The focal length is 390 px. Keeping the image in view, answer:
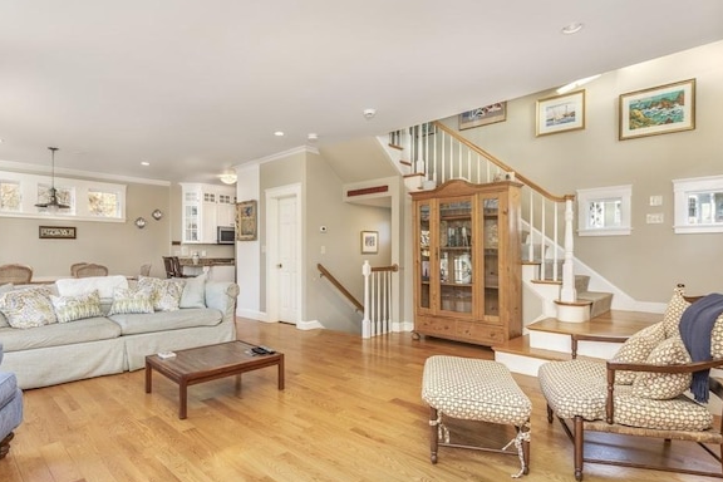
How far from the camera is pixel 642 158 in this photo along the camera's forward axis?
4577 millimetres

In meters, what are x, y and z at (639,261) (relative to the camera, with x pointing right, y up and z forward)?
(3.20, -0.24, 4.57)

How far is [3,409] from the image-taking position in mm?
2009

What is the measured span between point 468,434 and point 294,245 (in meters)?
4.18

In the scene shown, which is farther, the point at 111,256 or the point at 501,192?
the point at 111,256

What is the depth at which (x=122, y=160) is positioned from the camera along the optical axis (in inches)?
250

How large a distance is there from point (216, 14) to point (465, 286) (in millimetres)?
3564

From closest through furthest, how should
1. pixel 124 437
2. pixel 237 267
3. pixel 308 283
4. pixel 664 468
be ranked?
pixel 664 468
pixel 124 437
pixel 308 283
pixel 237 267

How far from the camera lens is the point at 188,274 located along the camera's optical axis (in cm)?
806

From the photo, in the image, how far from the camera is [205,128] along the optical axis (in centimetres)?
473

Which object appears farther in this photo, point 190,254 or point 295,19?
point 190,254

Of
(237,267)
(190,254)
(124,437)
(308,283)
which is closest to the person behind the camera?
(124,437)

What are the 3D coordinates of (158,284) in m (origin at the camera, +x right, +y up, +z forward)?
(-2.27, -0.48, 4.27)

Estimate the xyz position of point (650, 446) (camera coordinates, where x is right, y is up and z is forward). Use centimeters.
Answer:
(171, -122, 235)

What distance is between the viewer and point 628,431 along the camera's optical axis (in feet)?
6.50

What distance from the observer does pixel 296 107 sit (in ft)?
13.3

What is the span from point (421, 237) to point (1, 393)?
4040mm

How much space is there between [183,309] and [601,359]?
417 centimetres

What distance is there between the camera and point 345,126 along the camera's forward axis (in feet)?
15.5

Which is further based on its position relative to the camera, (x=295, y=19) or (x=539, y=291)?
(x=539, y=291)

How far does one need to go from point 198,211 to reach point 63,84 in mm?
5086

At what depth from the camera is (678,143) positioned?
14.3 ft

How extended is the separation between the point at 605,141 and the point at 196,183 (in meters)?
7.51
